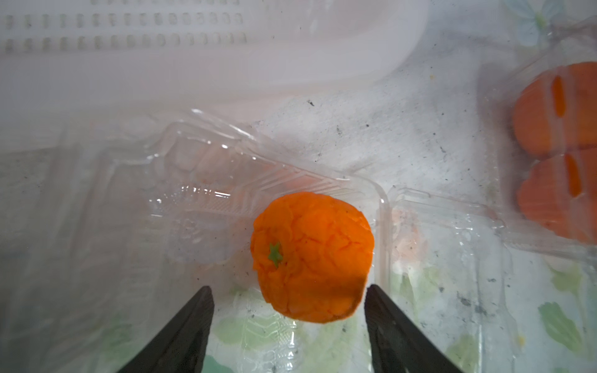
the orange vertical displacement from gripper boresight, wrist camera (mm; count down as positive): -17
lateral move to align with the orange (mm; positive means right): 9
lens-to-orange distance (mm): 94
